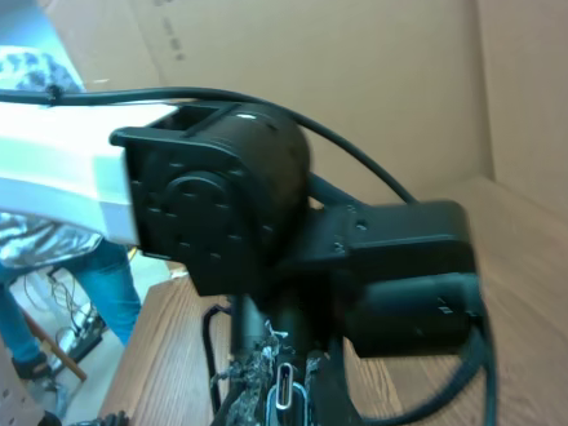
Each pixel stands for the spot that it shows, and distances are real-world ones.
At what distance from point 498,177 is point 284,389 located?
927mm

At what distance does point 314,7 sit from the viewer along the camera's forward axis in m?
0.806

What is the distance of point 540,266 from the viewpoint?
60.5 cm

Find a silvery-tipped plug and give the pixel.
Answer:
(285, 399)

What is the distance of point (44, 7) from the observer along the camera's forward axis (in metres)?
0.770

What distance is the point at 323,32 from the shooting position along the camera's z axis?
825 millimetres

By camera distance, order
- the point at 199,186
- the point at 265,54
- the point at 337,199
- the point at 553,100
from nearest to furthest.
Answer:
the point at 199,186 → the point at 337,199 → the point at 553,100 → the point at 265,54

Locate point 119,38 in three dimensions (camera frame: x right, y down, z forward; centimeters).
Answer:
(-30.8, -32.9, 79.7)

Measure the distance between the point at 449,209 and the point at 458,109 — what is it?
2.673 ft

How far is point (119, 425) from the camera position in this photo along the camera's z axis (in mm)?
569

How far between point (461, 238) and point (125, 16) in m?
0.812

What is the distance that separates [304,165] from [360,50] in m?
0.722

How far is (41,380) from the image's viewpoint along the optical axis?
6.335 feet

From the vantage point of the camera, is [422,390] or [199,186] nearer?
[199,186]

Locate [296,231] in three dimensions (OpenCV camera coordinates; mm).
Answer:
(6, 9, 191)

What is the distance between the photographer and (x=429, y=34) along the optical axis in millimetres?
833

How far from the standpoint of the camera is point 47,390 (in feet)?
6.390

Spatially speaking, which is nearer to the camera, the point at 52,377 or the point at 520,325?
the point at 520,325
